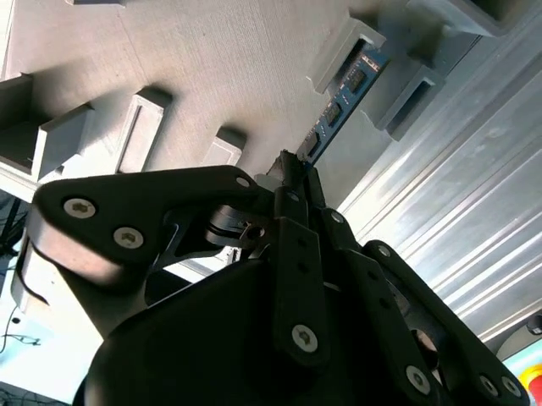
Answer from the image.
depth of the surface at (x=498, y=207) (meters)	0.218
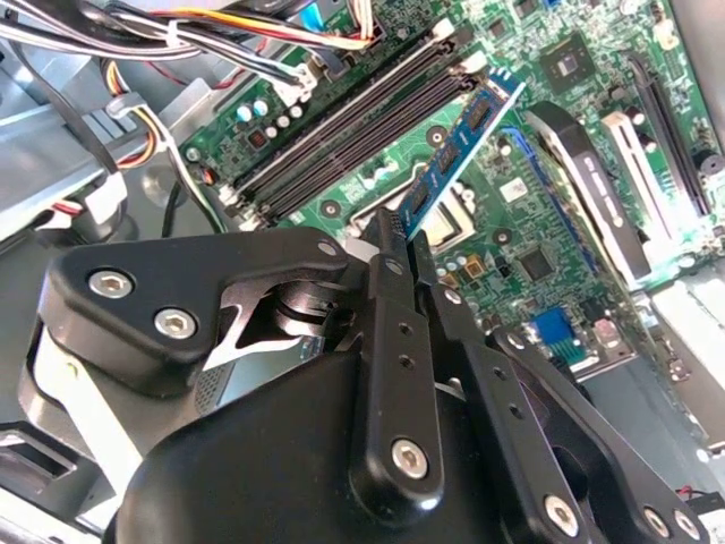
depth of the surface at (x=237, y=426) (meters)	0.066
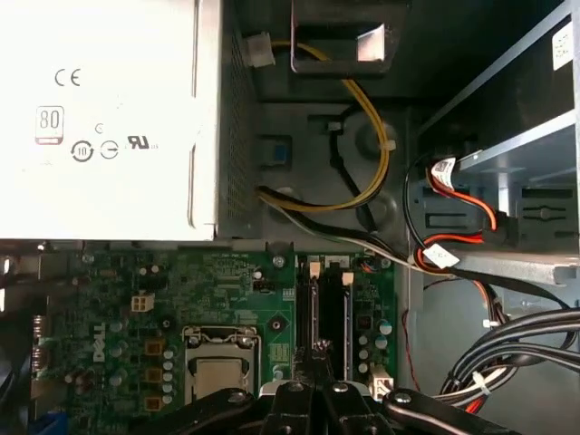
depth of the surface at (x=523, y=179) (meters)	0.221
